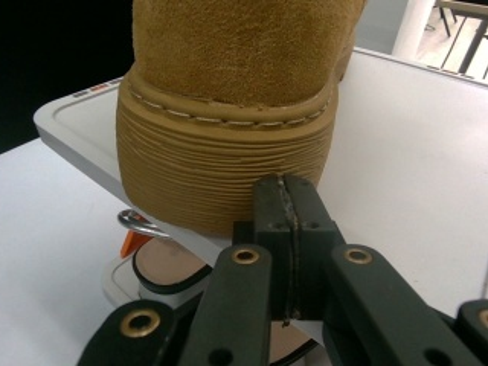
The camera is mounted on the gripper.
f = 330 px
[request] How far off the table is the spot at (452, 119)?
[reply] 17.9 centimetres
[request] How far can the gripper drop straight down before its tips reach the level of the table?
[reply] 19.2 centimetres
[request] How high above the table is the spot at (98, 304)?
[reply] 0.0 centimetres
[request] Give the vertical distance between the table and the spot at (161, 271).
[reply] 6.1 centimetres
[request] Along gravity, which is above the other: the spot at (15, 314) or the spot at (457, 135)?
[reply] the spot at (457, 135)
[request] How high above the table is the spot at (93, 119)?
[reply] 17.3 centimetres
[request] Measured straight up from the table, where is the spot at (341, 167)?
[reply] 17.5 centimetres
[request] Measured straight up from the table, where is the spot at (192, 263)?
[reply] 6.1 centimetres
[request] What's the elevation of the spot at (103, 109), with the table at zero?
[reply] 17.4 centimetres
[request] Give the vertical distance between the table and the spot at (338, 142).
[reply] 17.5 centimetres
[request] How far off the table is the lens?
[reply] 26.6 centimetres
